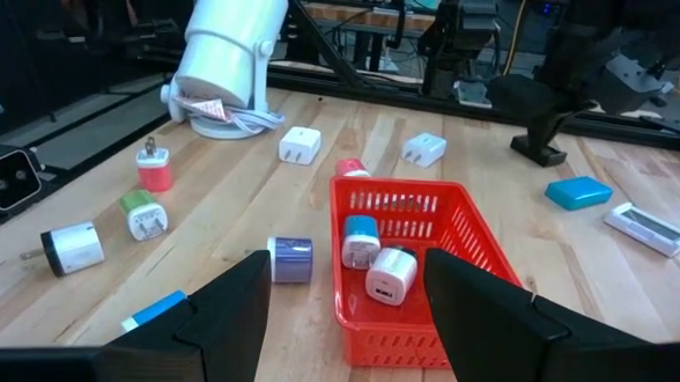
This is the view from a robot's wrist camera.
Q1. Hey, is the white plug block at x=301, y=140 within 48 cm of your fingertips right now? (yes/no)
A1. Yes.

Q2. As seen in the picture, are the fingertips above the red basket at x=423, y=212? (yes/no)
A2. No.

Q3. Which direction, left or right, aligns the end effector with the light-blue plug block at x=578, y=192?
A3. Right.

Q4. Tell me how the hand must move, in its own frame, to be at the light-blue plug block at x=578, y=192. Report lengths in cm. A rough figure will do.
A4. Right 27 cm, down 7 cm, forward 29 cm.

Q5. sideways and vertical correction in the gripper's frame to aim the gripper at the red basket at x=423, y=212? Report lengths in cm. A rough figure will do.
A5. Right 8 cm, down 7 cm.

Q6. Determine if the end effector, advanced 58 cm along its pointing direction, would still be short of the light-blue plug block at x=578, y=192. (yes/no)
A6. No.

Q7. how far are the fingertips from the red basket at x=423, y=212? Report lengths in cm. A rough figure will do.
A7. 23 cm.

